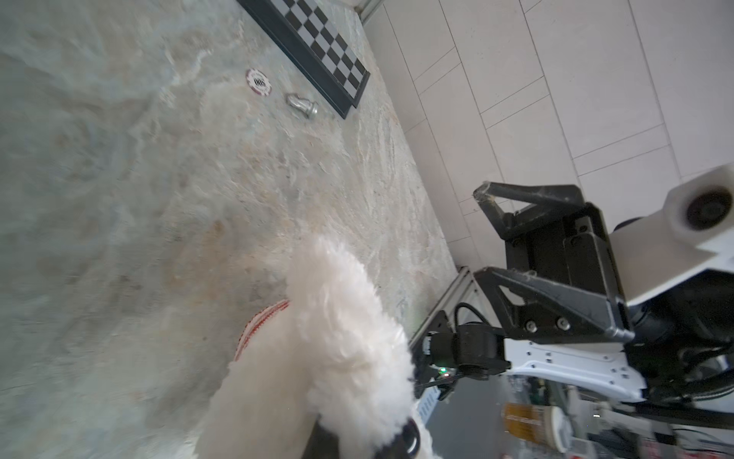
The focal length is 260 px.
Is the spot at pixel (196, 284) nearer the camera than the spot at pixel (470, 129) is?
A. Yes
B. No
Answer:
A
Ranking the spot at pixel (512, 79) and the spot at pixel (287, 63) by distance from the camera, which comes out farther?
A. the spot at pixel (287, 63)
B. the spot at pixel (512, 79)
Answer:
B
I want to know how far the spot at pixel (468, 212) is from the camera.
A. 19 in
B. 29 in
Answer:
B
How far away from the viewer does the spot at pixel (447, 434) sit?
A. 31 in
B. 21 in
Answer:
B
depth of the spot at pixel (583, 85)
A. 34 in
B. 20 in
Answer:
B
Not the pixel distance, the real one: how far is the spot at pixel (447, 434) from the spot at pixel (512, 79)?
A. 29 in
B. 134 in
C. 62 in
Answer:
A
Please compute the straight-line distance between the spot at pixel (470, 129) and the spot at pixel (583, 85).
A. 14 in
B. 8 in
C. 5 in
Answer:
B
